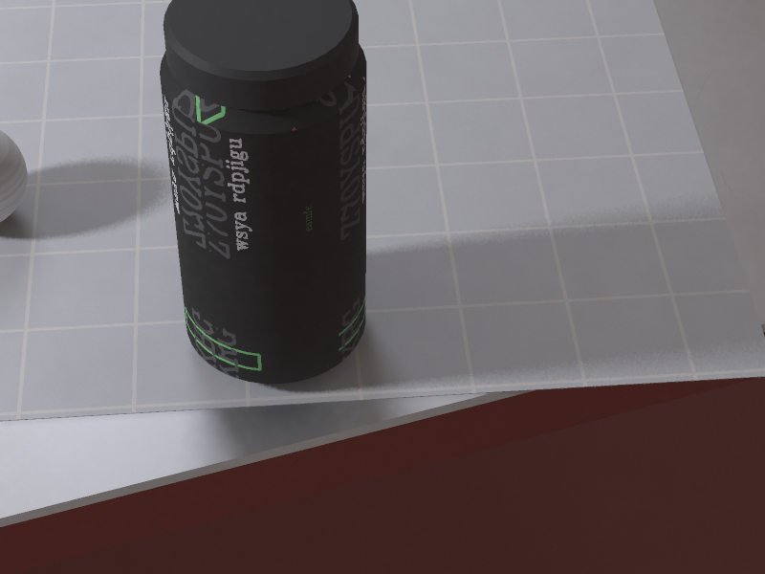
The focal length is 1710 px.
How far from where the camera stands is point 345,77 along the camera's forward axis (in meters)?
0.52

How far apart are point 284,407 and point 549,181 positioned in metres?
0.15

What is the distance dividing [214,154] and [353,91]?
46 millimetres

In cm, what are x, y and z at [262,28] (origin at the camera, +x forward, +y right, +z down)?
(51.1, -3.6, -7.7)

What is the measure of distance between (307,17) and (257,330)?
11.1 centimetres

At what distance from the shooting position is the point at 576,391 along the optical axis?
0.60 meters

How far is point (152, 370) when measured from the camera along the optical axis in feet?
1.96

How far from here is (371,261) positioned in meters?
0.64

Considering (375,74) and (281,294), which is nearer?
(281,294)

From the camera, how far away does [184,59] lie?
1.650 feet

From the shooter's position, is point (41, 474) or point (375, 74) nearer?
point (41, 474)

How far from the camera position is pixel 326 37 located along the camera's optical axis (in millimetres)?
508

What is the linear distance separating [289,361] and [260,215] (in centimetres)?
6.8

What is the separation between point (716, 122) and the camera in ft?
2.29

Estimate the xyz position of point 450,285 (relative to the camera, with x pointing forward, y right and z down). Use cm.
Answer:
(62.9, 2.5, -0.1)

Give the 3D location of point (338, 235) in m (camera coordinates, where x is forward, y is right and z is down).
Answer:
(0.550, -0.014, -0.016)

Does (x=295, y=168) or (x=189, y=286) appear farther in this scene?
(x=189, y=286)

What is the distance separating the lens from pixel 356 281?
577mm

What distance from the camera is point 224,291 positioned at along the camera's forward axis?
1.834ft

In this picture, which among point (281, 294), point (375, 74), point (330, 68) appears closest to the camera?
point (330, 68)

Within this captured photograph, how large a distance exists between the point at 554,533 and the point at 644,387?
0.80 m

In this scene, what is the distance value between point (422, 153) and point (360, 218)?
0.13 meters

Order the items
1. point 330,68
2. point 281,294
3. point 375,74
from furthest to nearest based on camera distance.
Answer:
point 375,74
point 281,294
point 330,68
